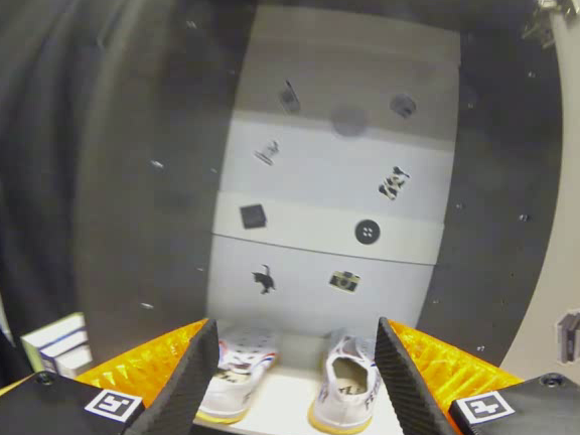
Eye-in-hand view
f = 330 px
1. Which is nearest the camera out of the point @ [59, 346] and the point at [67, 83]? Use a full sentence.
Out of the point @ [59, 346] and the point at [67, 83], closest to the camera is the point @ [59, 346].
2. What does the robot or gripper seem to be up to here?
It seems to be reaching toward a pair of shoes, perhaps to pick up or arrange them.
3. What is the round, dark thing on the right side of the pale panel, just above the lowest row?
It looks like a dark button with small holes in the middle.
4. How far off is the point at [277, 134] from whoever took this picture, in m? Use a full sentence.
The point at [277, 134] lies at roughly 0.475 meters from the camera.
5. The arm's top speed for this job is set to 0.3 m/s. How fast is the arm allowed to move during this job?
The arm may move at up to 0.3 m/s.
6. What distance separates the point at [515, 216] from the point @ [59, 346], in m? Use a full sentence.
The real-world distance between the point at [515, 216] and the point @ [59, 346] is approximately 0.625 meters.
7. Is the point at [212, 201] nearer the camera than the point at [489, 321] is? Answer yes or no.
No
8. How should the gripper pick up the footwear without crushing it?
Grip an edge gently and lift slowly.
